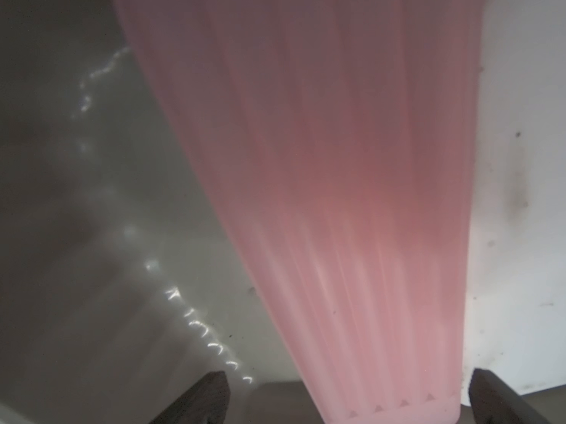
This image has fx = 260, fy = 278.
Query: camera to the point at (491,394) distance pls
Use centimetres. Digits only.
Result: 6.4
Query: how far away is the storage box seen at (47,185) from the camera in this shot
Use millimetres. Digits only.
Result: 103
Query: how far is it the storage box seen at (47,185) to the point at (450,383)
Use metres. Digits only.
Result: 0.197
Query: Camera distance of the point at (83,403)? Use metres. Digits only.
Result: 0.109
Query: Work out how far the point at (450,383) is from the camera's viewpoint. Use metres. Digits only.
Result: 0.124
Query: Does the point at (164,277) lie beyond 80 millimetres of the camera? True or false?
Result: True.
